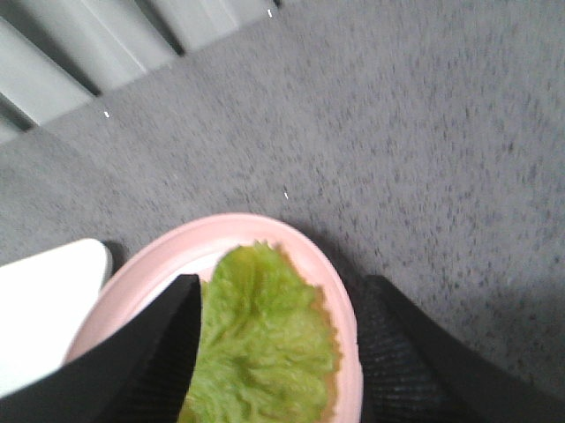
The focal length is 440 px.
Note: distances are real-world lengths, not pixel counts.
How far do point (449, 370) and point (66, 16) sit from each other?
21.55 inches

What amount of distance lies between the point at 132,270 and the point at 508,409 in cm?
27.3

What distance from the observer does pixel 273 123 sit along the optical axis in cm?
35.6

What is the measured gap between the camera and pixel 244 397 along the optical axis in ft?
0.726

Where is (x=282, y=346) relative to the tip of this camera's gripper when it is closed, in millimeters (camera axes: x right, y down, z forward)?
(0, 49, 114)

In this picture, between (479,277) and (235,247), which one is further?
(235,247)

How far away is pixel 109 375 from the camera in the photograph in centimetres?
6.9

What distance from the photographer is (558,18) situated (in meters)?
0.289

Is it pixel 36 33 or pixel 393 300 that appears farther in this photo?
pixel 36 33

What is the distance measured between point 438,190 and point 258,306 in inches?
4.94

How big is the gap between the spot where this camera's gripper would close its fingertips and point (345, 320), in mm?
107

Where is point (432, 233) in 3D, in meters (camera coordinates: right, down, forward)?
(0.083, 0.020, 0.243)

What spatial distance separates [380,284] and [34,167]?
1.728 ft

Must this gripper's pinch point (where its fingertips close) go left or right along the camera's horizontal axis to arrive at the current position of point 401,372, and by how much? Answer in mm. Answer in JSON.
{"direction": "right", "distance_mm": 24}

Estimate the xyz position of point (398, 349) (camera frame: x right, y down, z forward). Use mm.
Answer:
(24, 31, 89)

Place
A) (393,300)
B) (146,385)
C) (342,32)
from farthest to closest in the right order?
(342,32) → (393,300) → (146,385)

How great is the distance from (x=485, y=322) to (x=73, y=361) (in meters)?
0.189

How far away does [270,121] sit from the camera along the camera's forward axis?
1.179 ft

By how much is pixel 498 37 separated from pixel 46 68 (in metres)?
0.483

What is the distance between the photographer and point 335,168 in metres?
0.295

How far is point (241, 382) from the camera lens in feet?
0.747

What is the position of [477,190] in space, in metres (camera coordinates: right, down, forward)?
(0.109, -0.005, 0.246)

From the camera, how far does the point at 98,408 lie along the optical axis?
0.060 meters

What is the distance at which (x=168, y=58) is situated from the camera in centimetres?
51.8

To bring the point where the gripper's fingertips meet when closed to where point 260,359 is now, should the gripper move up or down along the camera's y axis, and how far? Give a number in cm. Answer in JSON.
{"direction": "down", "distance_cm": 5.6}

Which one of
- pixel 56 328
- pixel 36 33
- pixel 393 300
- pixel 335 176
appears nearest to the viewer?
pixel 393 300
